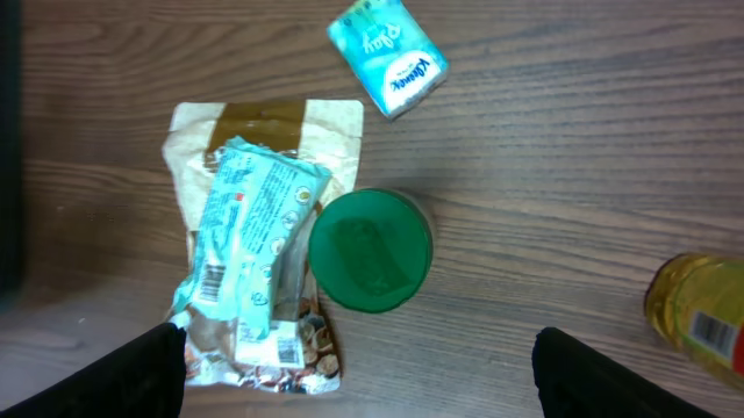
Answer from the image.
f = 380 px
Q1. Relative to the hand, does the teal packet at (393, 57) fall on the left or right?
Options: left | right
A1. right

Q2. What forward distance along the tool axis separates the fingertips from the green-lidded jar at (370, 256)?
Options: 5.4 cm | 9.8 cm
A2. 9.8 cm

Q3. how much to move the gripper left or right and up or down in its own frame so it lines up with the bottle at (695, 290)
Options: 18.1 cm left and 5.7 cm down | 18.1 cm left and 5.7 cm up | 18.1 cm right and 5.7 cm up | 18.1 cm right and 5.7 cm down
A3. 18.1 cm right and 5.7 cm down

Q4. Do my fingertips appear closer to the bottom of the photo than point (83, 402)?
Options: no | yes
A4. no

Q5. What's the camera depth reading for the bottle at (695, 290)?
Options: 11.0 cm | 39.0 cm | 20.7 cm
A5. 20.7 cm

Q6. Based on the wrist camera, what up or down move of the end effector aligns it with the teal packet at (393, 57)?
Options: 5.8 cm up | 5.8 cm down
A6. 5.8 cm up

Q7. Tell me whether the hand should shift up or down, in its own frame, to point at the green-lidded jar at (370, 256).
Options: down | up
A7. down

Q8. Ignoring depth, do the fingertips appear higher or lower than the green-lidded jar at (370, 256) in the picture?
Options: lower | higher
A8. lower

